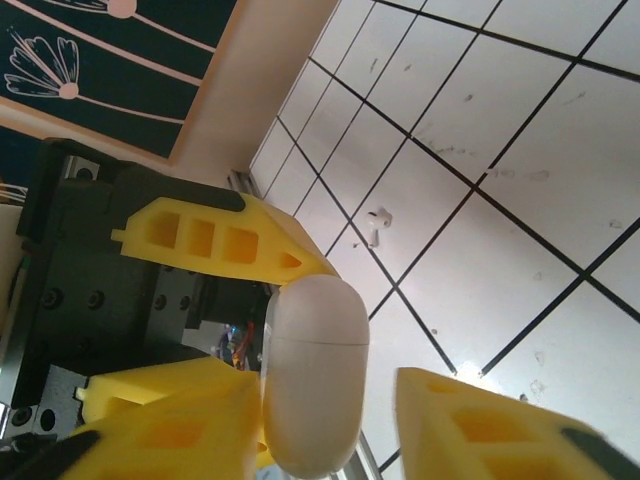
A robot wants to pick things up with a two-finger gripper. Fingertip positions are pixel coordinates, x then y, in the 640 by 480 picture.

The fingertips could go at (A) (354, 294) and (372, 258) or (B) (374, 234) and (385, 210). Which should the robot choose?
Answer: B

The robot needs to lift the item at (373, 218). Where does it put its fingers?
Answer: [[368, 239], [386, 203]]

